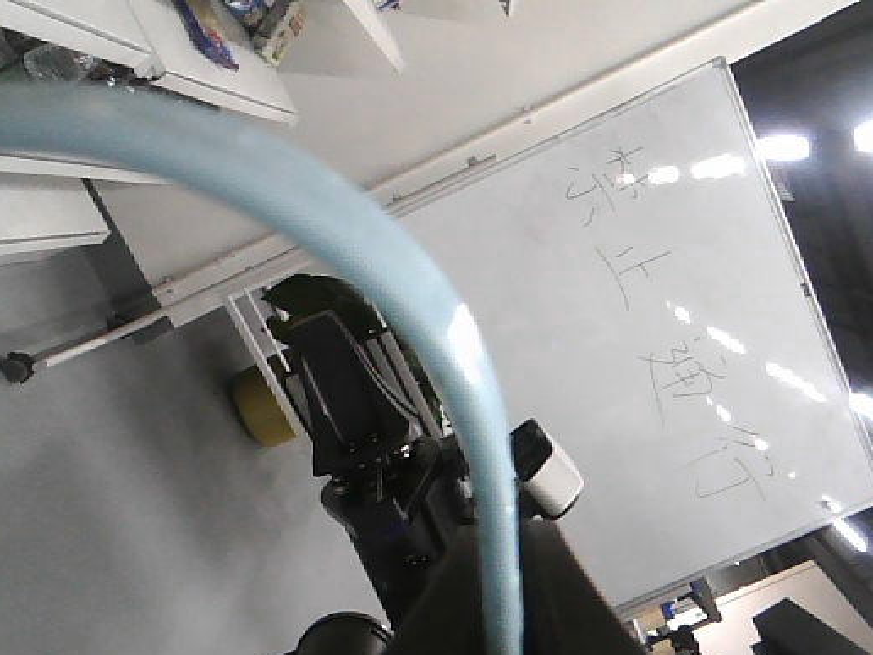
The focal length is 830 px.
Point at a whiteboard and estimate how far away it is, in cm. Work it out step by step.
Location: (623, 263)
Edges: (561, 136), (756, 551)
Apparent size = sqrt((756 - 561)^2 + (551 - 136)^2) = 459 px
Physical size: about 112.2 cm
Depth = focal length * physical size / apparent size = 830 * 112.2 / 459 = 202.9 cm
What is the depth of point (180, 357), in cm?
244.2
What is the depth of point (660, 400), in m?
2.025
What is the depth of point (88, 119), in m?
0.064
